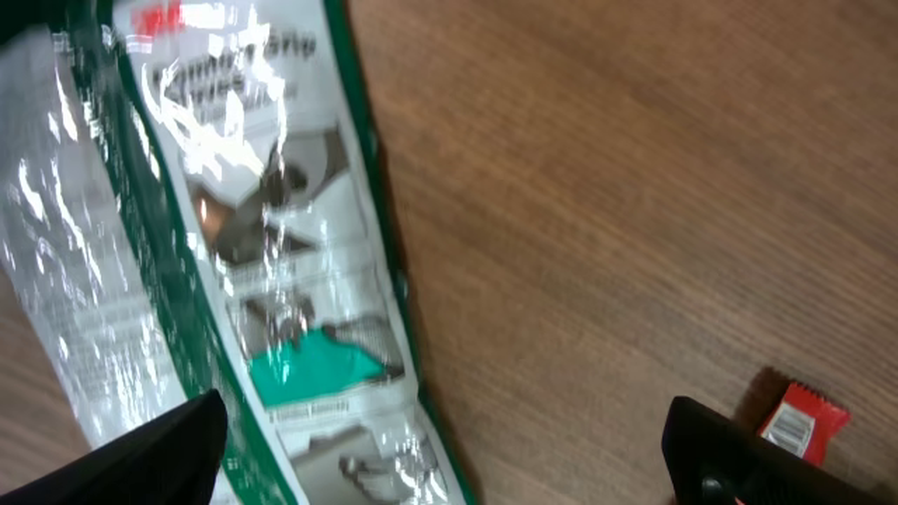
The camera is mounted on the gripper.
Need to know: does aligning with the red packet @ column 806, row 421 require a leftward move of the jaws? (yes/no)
no
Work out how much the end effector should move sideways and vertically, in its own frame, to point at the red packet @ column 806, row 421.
right by 13 cm and down by 5 cm
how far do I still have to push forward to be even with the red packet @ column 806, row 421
5 cm
